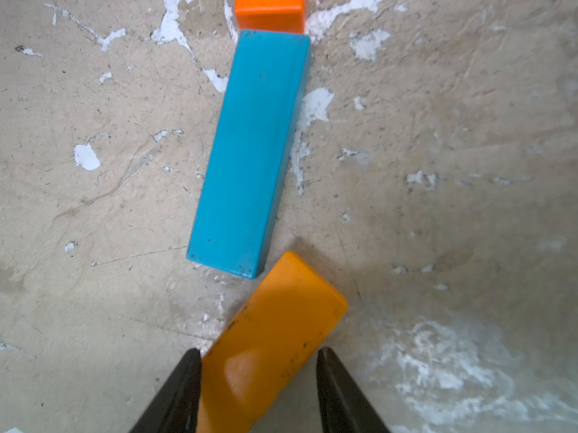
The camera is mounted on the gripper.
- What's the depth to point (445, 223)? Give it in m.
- 0.108 m
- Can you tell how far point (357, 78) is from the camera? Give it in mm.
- 115 mm
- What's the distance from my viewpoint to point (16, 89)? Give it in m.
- 0.128 m
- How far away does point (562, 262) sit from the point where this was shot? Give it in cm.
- 10.5 cm
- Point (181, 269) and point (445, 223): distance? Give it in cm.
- 10.9 cm
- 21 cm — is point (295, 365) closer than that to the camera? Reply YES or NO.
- YES
